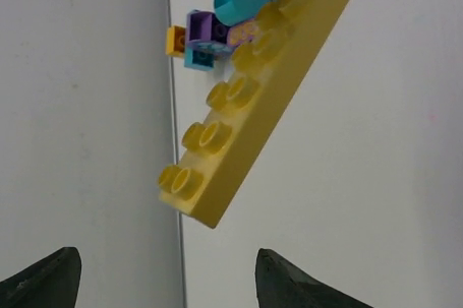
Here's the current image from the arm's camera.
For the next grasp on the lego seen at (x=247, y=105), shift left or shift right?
right
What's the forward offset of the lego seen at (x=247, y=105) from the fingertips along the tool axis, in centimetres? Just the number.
1.8
